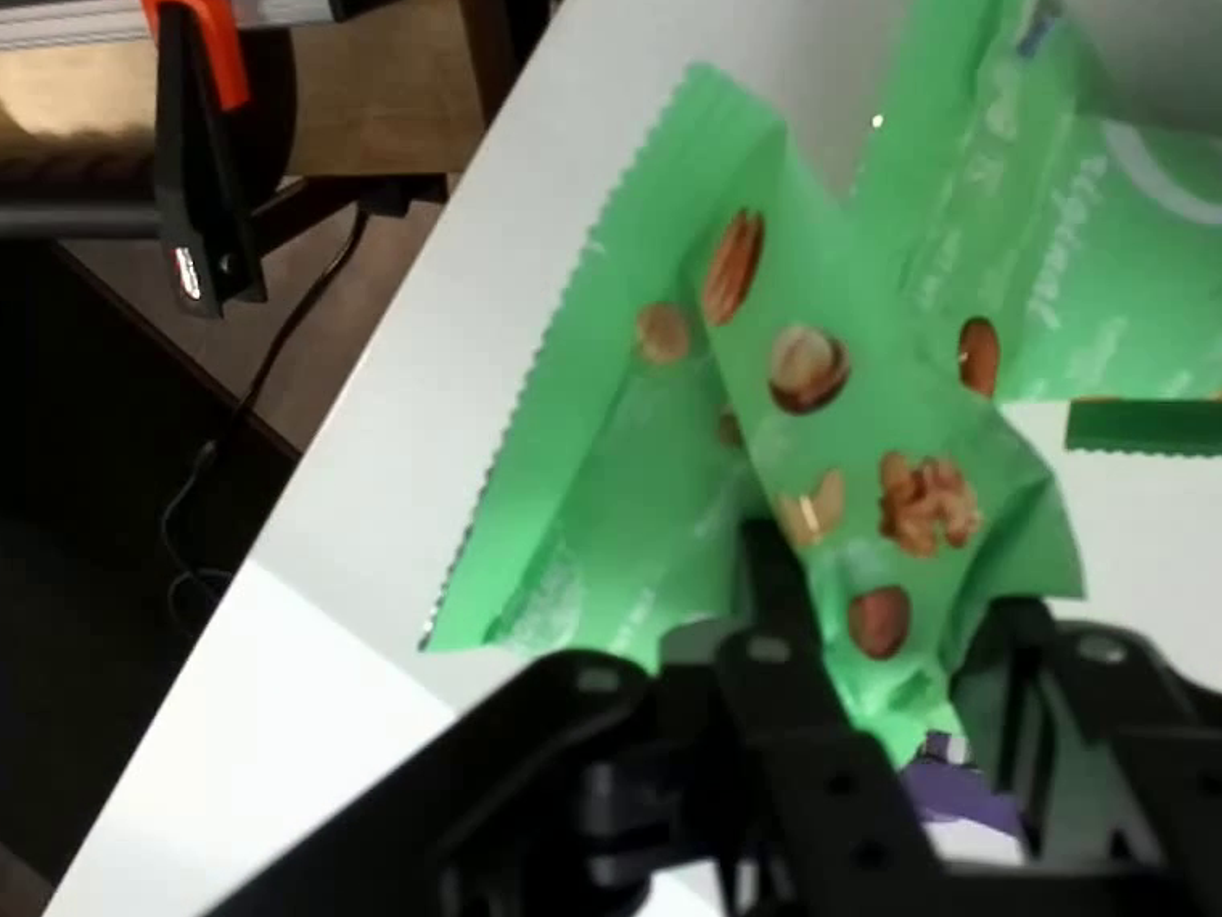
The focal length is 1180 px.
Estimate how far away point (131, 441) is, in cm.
177.1
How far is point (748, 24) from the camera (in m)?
0.22
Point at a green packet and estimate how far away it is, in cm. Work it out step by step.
Location: (1132, 256)
Endpoints: (1015, 400), (1184, 133)
Span in the image = sqrt((1184 - 1015)^2 + (400 - 133)^2) = 316 px
Actual span: about 4.7 cm
Depth = focal length * actual span / span in the image = 1180 * 4.7 / 316 = 17.6 cm
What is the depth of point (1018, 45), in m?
0.17
